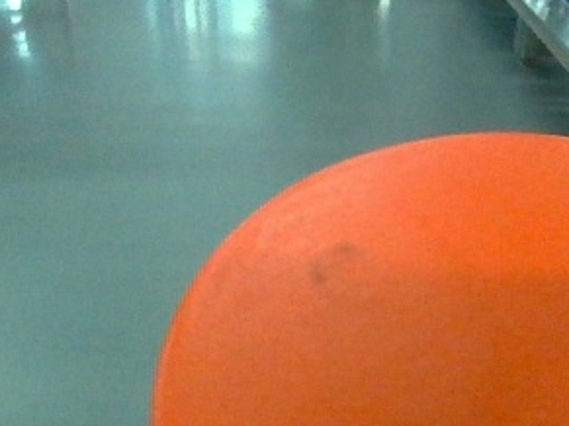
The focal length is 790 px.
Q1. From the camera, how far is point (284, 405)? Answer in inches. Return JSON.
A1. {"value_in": 2.8}

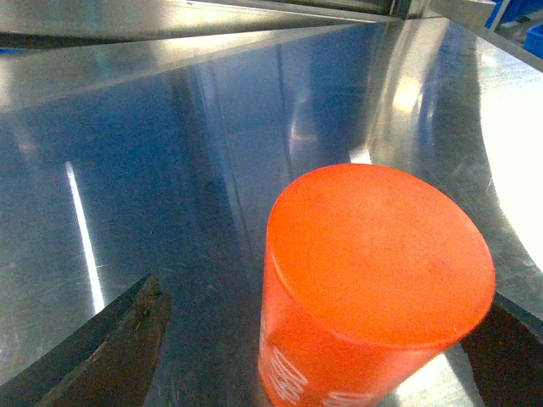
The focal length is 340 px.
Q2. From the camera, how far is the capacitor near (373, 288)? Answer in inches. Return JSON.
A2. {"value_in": 2.5}

